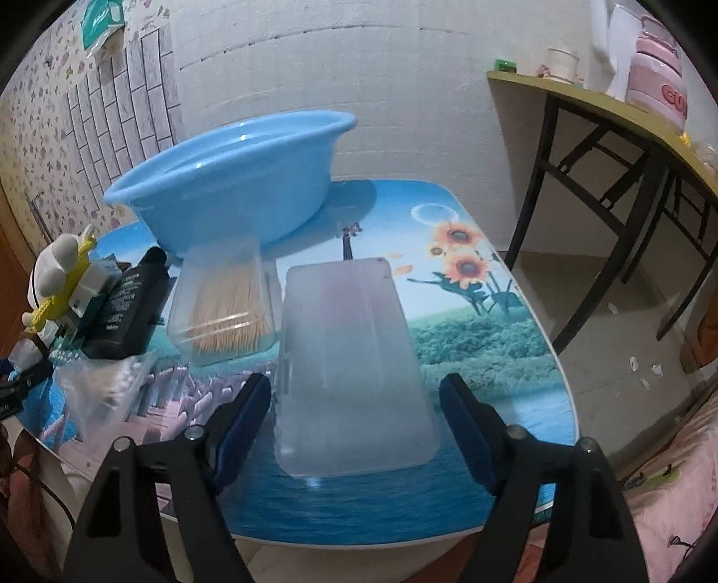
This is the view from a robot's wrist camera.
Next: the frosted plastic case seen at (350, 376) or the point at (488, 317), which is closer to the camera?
The frosted plastic case seen at (350, 376).
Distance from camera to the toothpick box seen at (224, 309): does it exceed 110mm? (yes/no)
Yes.
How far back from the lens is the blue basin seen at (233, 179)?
150mm.
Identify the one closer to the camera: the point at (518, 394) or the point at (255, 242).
The point at (518, 394).
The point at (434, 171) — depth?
743mm.
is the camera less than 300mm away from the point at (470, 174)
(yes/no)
No.
